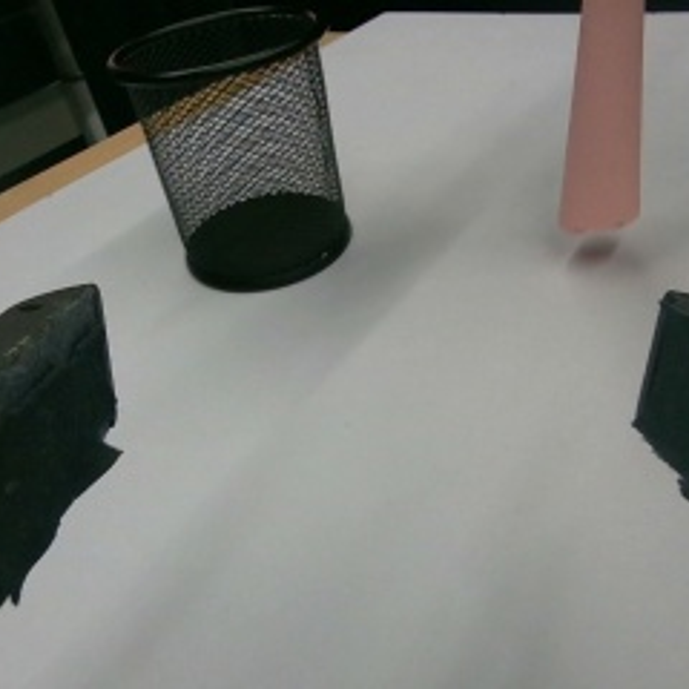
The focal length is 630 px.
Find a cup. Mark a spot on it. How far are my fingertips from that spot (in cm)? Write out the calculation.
Where the fingertips would meet: pixel (388, 355), depth ~ 11.2 cm
Cup: pixel (219, 76), depth ~ 22.3 cm
Forward = object depth - fingertip depth = 22.3 - 11.2 = 11.1 cm
Right of the fingertips ~ -5.1 cm
Down from the fingertips ~ -9.8 cm
Straight-line distance = sqrt(forward**2 + right**2 + down**2) = sqrt(11.1**2 + (-5.1)**2 + (-9.8)**2) = 15.7 cm
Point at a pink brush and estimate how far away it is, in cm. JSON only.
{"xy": [601, 188], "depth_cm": 22.4}
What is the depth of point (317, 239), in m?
0.283
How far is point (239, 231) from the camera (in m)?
0.272
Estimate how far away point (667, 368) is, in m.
0.090
